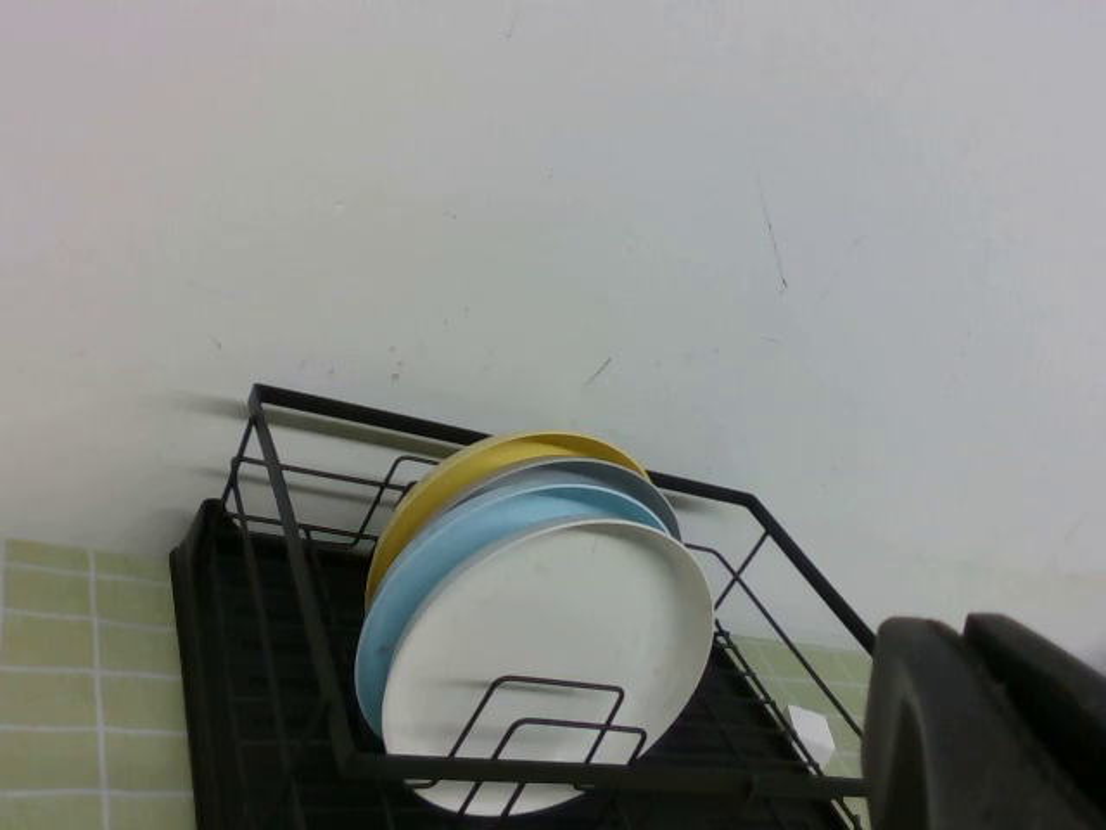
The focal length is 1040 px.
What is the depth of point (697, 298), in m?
0.76
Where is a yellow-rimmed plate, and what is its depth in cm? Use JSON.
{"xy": [502, 450], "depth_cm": 62.8}
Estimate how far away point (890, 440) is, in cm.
90.7
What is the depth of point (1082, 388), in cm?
94.7
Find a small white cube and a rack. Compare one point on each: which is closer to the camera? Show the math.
Small white cube: at (813, 727), depth ≈ 84.8 cm
Rack: at (266, 583), depth ≈ 68.0 cm
Depths: 68.0 < 84.8
Answer: rack
